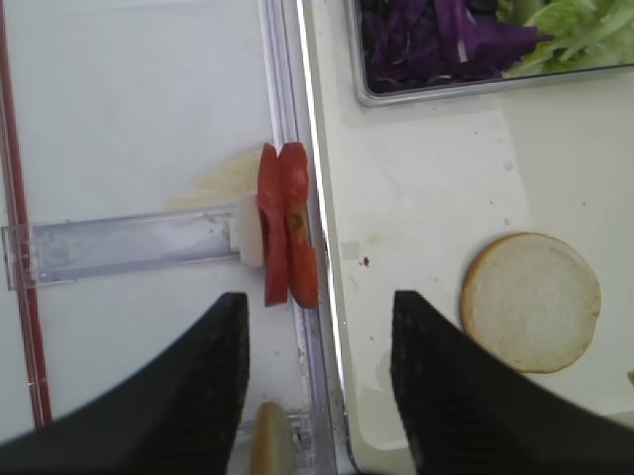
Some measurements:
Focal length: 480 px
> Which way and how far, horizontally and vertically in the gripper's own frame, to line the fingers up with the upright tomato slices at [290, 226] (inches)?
Aligning the claw with the upright tomato slices at [290, 226] in the gripper's own frame takes 0.6 inches left and 1.1 inches down.
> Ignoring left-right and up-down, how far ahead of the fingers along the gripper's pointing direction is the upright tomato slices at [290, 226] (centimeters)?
Counting only the direction the gripper points, the upright tomato slices at [290, 226] is ahead of the jaw tips by 13.0 centimeters.
